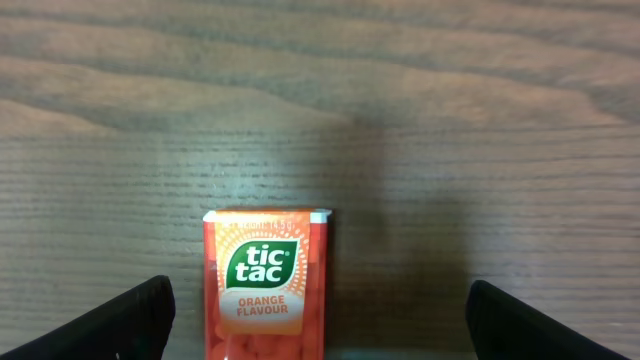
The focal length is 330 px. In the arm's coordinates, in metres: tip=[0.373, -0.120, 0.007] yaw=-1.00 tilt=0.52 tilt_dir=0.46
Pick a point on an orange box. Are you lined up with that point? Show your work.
Orange box: at (265, 244)
Where the gripper would land: (313, 300)
Gap right in the picture ≈ -0.014 m
Gap up in the picture ≈ 0.016 m
Picture right, in the arm's axes = (cos(yaw), sin(yaw)) = (cos(-1.00), sin(-1.00)) = (0.540, -0.841)
Picture up, in the arm's axes = (-sin(yaw), cos(yaw)) = (0.841, 0.540)
Move = gap right × picture right + gap up × picture up = -0.014 × (0.540, -0.841) + 0.016 × (0.841, 0.540) = (0.006, 0.020) m
Target = tip + move = (0.373, -0.120) + (0.006, 0.020) = (0.379, -0.100) m
Length of the move = √(0.006² + 0.020²) = 0.021 m
Lined up (within 0.02 m)? 0.021 ≥ 0.02, so no
